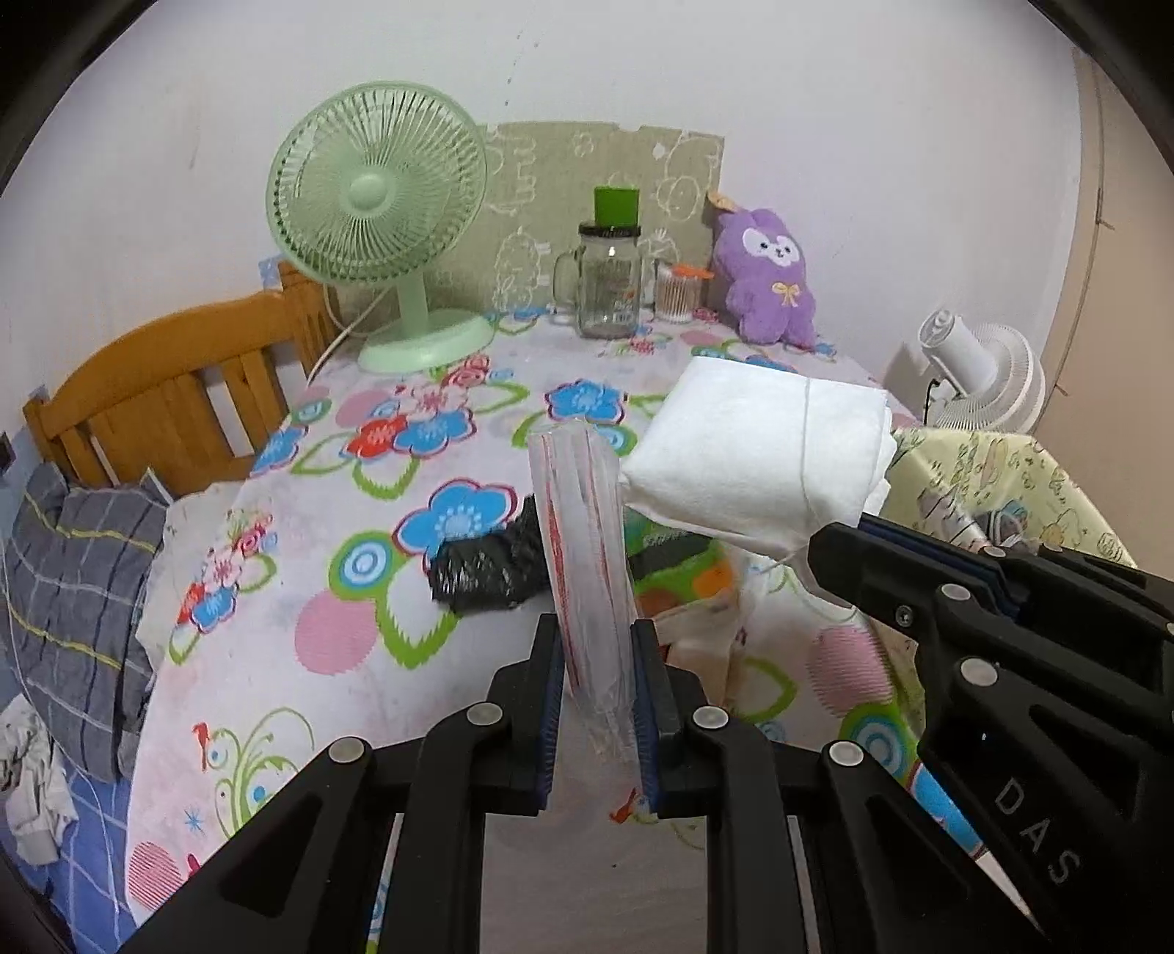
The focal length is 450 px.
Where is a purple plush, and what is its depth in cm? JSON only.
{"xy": [770, 286], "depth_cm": 50.3}
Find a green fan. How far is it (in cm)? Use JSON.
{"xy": [373, 190], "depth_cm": 28.2}
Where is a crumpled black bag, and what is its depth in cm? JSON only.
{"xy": [485, 573], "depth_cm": 22.6}
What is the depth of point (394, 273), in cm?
37.2
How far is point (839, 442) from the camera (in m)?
0.119
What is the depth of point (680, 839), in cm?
15.3
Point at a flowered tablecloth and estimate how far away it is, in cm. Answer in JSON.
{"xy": [330, 661], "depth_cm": 20.9}
